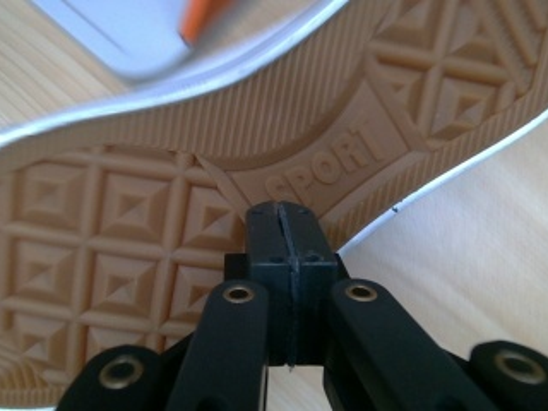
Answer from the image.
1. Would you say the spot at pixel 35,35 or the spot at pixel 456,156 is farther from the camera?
spot at pixel 35,35
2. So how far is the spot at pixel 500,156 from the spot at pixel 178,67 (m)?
0.157
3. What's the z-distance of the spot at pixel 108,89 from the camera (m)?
0.169
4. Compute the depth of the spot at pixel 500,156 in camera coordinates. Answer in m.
0.185
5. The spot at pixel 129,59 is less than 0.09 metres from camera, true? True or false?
False.
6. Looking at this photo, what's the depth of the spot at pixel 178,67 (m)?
0.168
